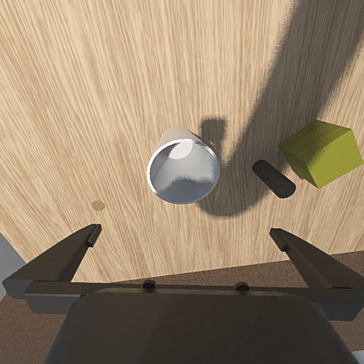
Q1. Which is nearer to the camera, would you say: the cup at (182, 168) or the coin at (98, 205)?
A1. cup

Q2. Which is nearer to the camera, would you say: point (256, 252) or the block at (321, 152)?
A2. block at (321, 152)

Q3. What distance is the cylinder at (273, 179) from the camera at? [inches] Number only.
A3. 10.6

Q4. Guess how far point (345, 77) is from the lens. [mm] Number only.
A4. 270

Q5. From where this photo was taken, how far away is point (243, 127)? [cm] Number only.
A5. 29.0

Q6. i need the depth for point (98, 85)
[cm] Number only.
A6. 24.1

